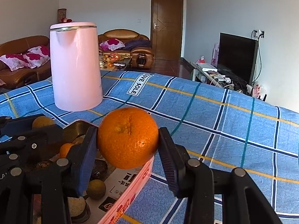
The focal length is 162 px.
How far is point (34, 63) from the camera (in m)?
2.192
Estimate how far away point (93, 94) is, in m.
0.403
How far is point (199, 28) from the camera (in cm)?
296.2
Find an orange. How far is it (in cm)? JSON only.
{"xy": [128, 137], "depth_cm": 9.9}
